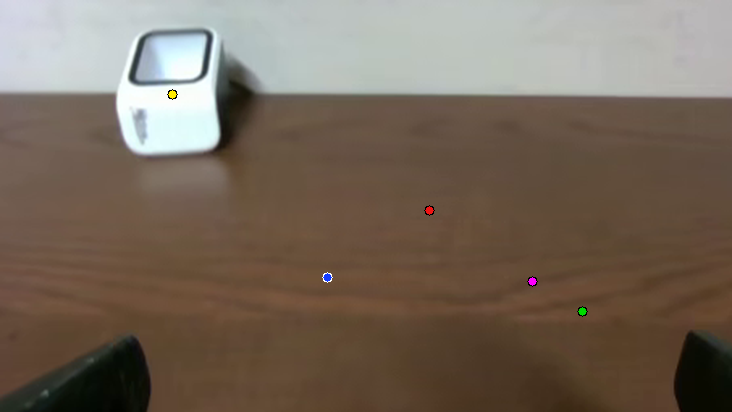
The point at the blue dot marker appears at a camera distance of 356 millimeters.
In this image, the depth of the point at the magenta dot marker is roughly 338 millimeters.
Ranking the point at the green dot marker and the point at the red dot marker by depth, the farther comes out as the point at the red dot marker.
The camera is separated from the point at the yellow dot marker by 467 millimeters.
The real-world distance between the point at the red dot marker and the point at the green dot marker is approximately 140 millimeters.
